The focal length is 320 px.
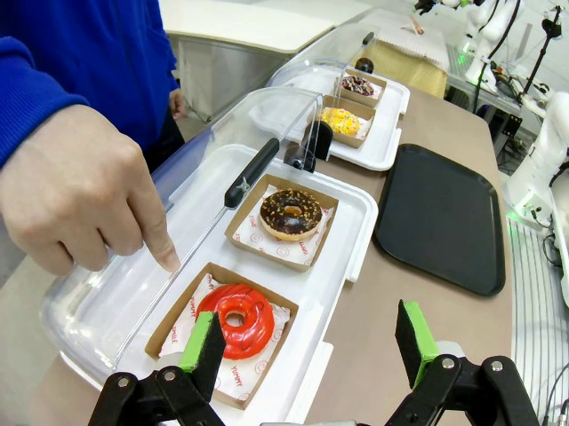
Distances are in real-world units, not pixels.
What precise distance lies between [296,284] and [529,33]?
9.637 ft

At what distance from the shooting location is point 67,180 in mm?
141

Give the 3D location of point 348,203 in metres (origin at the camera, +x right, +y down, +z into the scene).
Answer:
(0.108, -0.024, 0.541)

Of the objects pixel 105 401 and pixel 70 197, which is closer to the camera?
pixel 105 401

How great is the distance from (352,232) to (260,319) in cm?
22.2

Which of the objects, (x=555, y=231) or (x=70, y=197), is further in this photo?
(x=555, y=231)

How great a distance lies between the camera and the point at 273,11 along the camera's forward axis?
1385 millimetres

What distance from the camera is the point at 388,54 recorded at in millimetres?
1579

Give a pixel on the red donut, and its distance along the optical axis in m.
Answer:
[236,318], 0.375 m

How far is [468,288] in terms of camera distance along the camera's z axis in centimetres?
46.1

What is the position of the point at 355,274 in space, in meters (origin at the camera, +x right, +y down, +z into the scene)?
(0.096, 0.078, 0.429)

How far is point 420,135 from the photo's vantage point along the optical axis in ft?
2.452

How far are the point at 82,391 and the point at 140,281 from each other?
0.172m

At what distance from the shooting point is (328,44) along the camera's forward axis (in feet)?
2.131

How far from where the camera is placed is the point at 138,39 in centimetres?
48.3

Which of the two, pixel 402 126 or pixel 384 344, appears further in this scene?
pixel 402 126

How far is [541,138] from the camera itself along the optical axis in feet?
2.323

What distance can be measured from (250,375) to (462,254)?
1.361 feet

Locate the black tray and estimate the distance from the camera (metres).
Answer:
(441, 217), 0.564 metres
